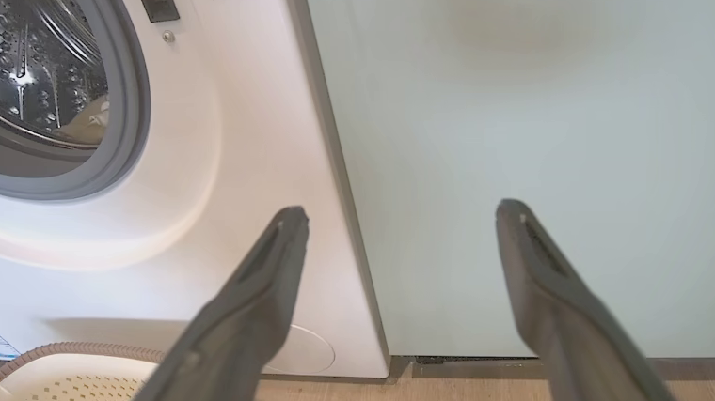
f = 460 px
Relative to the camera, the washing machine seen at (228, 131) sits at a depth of 0.364m.
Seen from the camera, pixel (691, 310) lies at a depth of 0.416m.
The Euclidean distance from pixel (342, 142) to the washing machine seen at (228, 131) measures 0.090m.
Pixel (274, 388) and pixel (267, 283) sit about 0.591m from each other.
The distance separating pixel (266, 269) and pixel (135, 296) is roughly 0.508m.
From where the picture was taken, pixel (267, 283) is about 0.085m away.
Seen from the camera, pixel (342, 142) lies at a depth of 0.351m.
